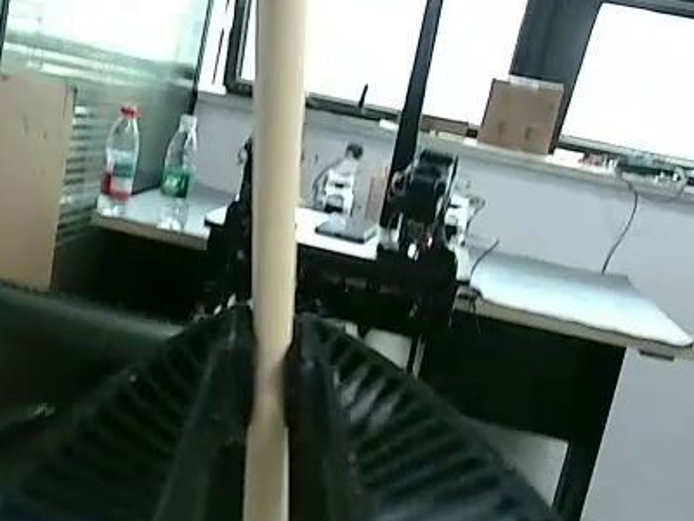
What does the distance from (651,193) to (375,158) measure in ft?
2.233

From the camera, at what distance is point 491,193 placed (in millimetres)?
2022

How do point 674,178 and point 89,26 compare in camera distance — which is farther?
point 674,178

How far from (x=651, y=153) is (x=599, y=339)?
803 millimetres

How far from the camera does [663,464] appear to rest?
2.119m

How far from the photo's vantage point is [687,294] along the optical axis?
6.657ft

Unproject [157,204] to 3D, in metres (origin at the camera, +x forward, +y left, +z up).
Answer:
(1.650, 0.405, 0.119)

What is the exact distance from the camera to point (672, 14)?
204.1 cm

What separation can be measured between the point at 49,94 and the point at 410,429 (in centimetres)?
126.4

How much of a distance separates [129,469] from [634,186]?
2.054 m

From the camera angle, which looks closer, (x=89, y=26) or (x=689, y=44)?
(x=89, y=26)

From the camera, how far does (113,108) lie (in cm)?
148.3

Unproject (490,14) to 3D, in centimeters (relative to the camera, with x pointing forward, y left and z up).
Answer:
(209.5, -38.2, 65.5)

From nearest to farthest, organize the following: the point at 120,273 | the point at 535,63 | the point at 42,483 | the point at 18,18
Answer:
the point at 42,483 → the point at 18,18 → the point at 120,273 → the point at 535,63

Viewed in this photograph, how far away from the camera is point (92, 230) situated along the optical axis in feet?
4.826

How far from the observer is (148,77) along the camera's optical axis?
62.65 inches

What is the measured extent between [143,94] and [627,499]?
1586 millimetres

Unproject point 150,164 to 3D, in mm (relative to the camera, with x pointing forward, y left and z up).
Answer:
(1699, 434, 211)

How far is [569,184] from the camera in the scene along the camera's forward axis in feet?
6.592

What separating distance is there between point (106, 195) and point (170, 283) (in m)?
0.234

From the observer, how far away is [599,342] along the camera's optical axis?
163.5 cm

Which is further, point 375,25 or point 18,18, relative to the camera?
point 375,25

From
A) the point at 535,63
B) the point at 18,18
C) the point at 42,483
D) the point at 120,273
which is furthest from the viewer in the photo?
the point at 535,63
